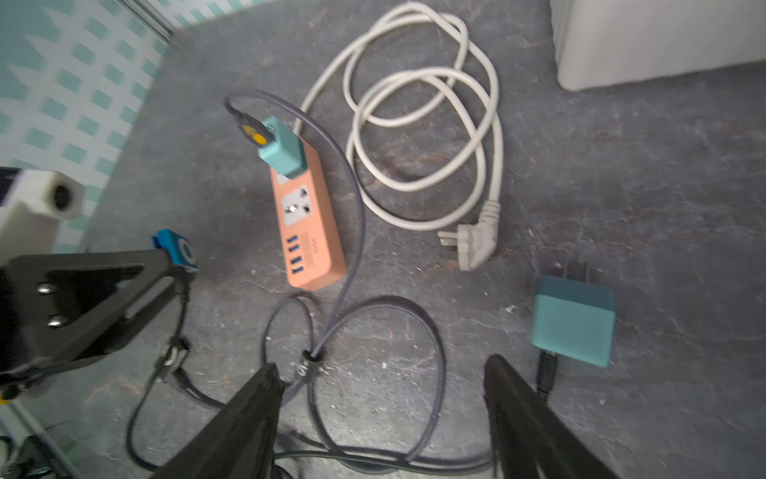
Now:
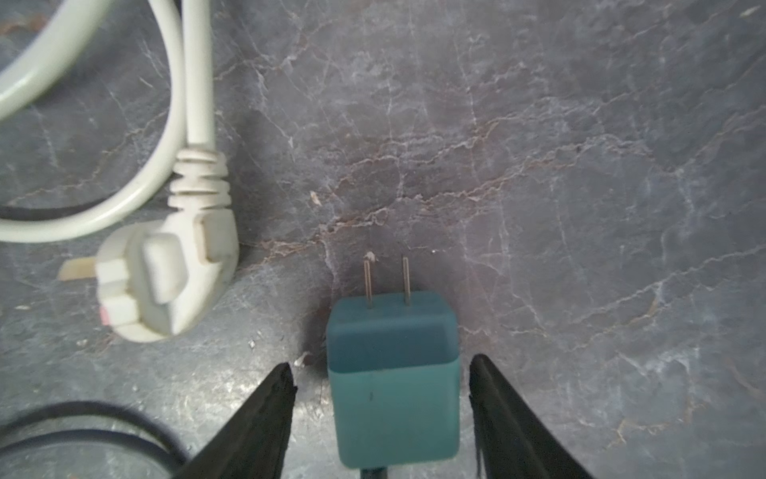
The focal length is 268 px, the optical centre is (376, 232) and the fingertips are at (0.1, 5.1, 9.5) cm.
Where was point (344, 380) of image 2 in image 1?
[546, 301]
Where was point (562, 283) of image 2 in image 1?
[701, 310]
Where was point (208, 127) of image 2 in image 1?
[497, 194]
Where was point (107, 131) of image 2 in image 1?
[444, 194]
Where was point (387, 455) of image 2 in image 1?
[564, 344]
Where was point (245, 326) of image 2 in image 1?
[484, 284]
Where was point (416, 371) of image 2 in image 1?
[587, 308]
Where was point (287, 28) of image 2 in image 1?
[528, 162]
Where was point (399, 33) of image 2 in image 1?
[586, 167]
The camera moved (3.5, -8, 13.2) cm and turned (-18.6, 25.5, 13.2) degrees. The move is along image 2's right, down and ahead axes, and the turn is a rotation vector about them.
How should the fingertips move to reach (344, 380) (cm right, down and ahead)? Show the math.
In image 1: (546, 301)
Lens distortion: small
Corrected for the turn = (546, 301) rotated by (18.6, -25.5, -13.2) degrees = (407, 187)
Disparity in y = 187 − 380 = -193 px
Pixels from centre = 187 − 232 = -45 px
Depth = (focal length × move down − pixels from centre × move ahead) / disparity = (268 × (-8) − (-45) × 13.2) / (-193) = (-2144 − (-594)) / (-193) = -1550 / (-193) = 8.0 cm
Right of the camera ≈ -1.0 cm
Down from the camera ≈ 4.2 cm
Offset = (right, down, depth) − fingertips = (-1.0, 4.2, 8.0) − (0.1, 5.1, 9.5) = (-1.1, -0.9, -1.5) cm
If I closed now, would that point be between the fingertips? maybe
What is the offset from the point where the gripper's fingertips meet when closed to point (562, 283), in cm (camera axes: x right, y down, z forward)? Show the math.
In image 1: (701, 310)
Lens distortion: small
Corrected for the turn = (701, 310) rotated by (18.6, -25.5, -13.2) degrees = (499, 169)
Disparity in y = 169 − 283 = -114 px
Pixels from centre = 169 − 232 = -63 px
Depth = (focal length × move down − pixels from centre × move ahead) / disparity = (268 × (-8) − (-63) × 13.2) / (-114) = (-2144 − (-831.6)) / (-114) = -1312.4 / (-114) = 11.5 cm
Right of the camera = (x − centre x) × depth / focal length = (562 − 376) × 11.5 / 268 = 8.0 cm
Down from the camera = (y − centre y) × depth / focal length = (283 − 232) × 11.5 / 268 = 2.2 cm
Offset = (right, down, depth) − fingertips = (8.0, 2.2, 11.5) − (0.1, 5.1, 9.5) = (7.9, -2.9, 2.0) cm
If I closed now, would that point be between the fingertips? no
